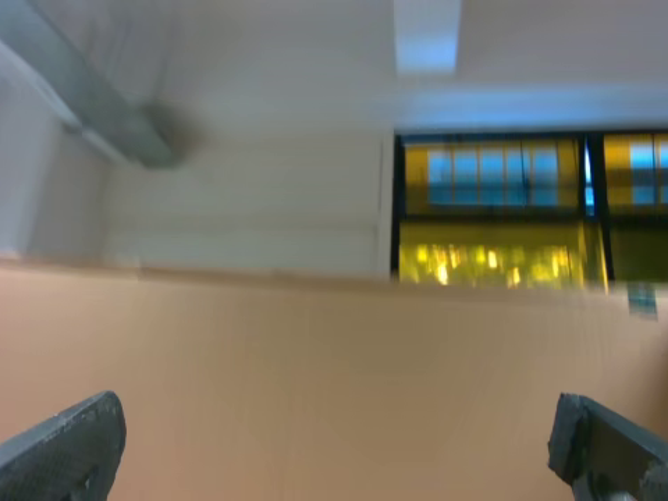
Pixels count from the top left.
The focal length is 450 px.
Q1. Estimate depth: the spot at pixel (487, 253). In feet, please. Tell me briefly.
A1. The z-distance from the camera to the spot at pixel (487, 253) is 8.4 ft.

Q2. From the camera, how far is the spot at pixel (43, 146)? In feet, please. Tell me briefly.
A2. The distance from the camera to the spot at pixel (43, 146) is 8.3 ft.

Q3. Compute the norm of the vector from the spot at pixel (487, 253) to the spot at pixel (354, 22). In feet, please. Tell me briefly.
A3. The distance from the spot at pixel (487, 253) to the spot at pixel (354, 22) is 5.1 ft.

